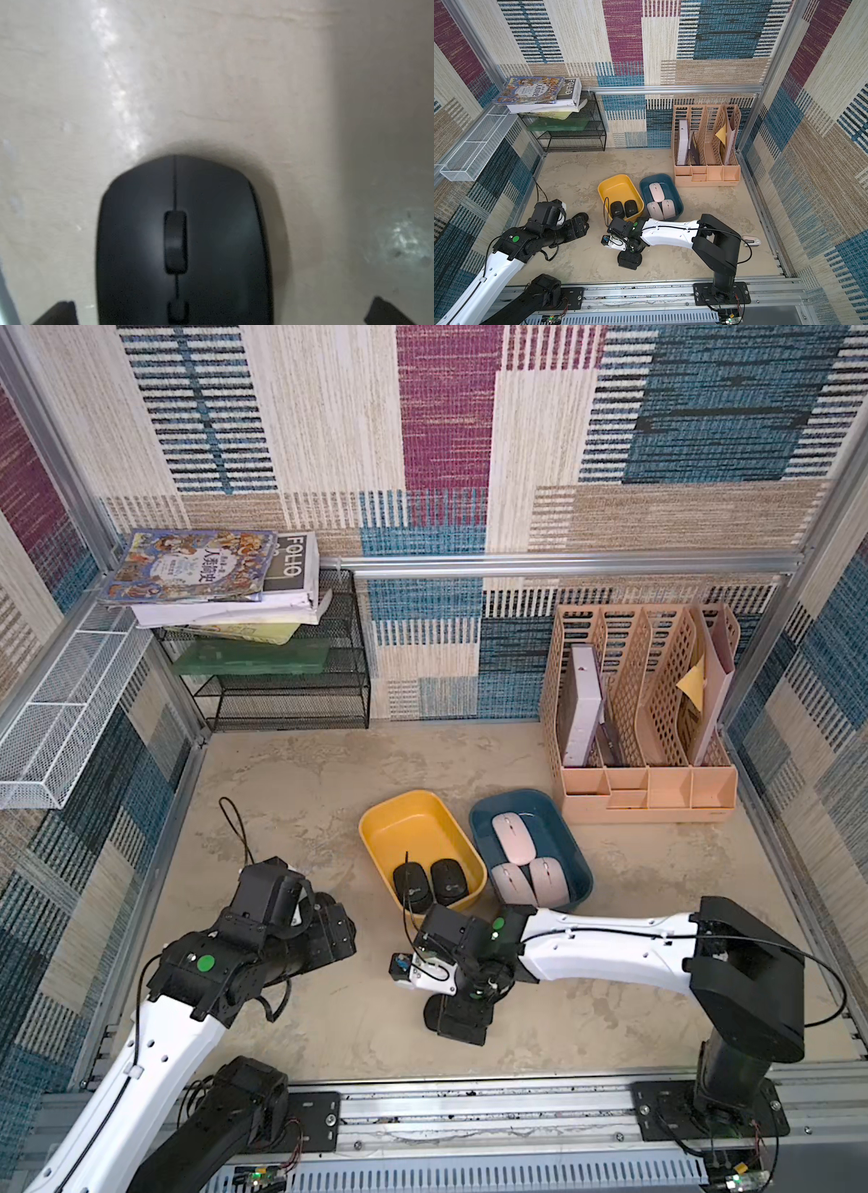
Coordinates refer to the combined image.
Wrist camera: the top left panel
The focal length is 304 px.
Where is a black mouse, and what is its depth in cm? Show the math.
Position in the image: (183, 284)
Opposite edges: (96, 290), (272, 290)
Apparent size = 272 - 96 = 176 px
Physical size ~ 5.8 cm
Depth = focal length * physical size / apparent size = 304 * 5.8 / 176 = 10.0 cm
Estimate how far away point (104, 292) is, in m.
0.099
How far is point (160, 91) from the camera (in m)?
0.106
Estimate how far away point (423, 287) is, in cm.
11.8
